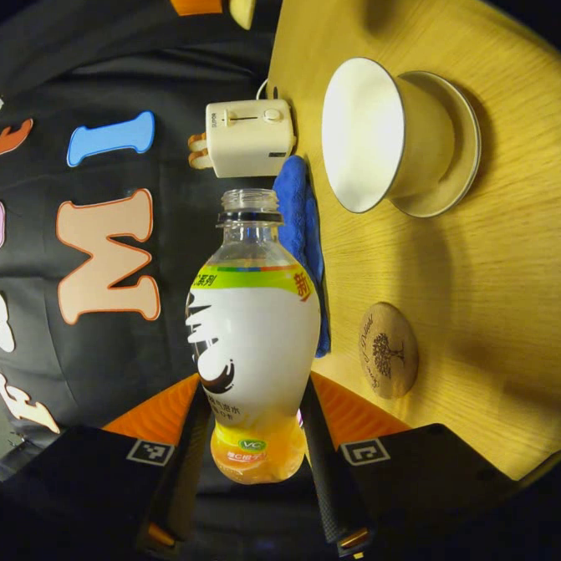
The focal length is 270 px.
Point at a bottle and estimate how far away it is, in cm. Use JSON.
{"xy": [252, 313], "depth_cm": 9.1}
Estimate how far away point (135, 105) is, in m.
0.640
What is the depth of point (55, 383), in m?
0.573
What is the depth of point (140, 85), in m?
0.623
